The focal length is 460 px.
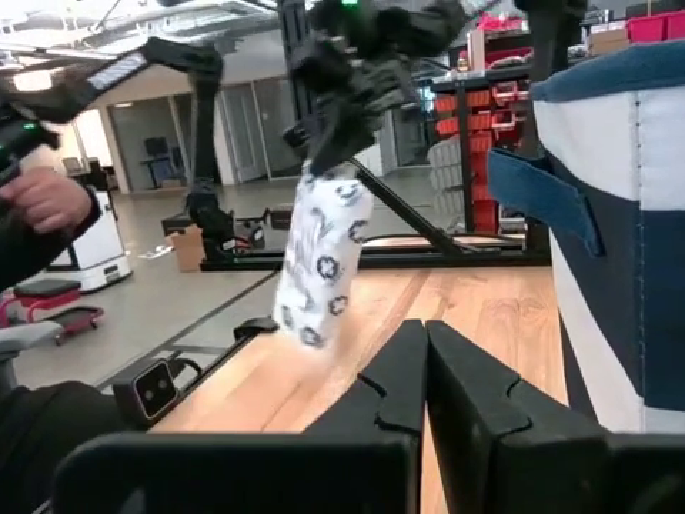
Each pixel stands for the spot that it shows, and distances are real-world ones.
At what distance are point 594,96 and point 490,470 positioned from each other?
11.0cm

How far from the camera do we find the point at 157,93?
13.971 feet

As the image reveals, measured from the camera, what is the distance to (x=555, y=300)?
54.9 cm

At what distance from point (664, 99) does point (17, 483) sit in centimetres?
56.6

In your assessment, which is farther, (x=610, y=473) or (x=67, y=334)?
(x=67, y=334)

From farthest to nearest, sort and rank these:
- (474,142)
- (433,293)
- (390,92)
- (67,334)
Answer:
(67,334) > (474,142) > (433,293) > (390,92)

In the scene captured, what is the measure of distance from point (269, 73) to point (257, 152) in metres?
0.694

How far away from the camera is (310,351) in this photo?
53.7cm

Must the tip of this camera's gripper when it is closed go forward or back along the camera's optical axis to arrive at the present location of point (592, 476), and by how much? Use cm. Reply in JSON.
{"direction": "back", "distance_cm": 7.4}

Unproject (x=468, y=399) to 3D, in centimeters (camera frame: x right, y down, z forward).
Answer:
(1.8, 2.0, 6.5)

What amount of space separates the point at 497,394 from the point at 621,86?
0.096m

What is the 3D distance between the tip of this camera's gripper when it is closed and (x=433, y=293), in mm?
539

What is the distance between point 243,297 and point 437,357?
2902 mm

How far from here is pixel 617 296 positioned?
0.132 metres

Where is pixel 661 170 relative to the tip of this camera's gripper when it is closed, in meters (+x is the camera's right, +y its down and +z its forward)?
(0.065, -0.041, 0.006)

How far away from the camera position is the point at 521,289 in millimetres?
596

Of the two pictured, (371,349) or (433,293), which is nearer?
(371,349)

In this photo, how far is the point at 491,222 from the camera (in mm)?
2045

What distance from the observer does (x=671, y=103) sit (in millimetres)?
111

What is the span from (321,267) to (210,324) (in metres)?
2.251

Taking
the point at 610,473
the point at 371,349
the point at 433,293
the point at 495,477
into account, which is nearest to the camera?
the point at 610,473

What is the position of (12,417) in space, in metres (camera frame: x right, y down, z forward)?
(-0.330, 0.161, 0.483)

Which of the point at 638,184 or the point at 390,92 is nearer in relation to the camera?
the point at 638,184

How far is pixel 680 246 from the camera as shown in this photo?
0.382 ft

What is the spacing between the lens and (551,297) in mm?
558

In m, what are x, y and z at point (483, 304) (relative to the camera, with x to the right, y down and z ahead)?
(0.179, 0.061, 0.575)

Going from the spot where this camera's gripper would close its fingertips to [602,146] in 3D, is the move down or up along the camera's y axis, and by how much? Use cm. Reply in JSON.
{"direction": "up", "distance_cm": 5.0}
